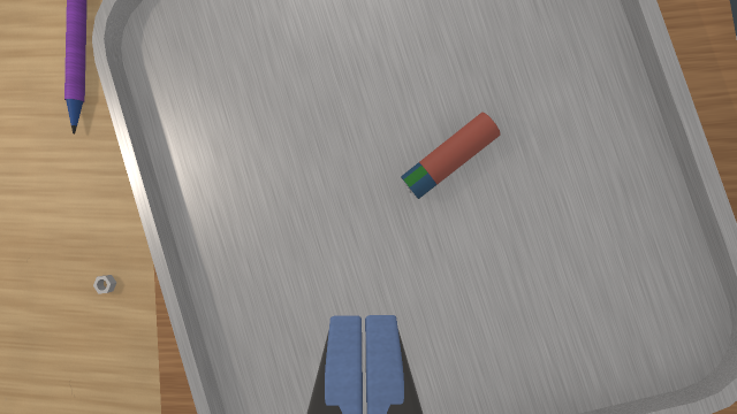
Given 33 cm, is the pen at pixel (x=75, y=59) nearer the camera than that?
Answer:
yes
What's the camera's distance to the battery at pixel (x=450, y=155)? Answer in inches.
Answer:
approximately 7.9 in
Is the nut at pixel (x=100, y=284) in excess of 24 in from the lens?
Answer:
no
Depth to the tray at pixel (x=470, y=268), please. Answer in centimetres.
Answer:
approximately 21.4 cm
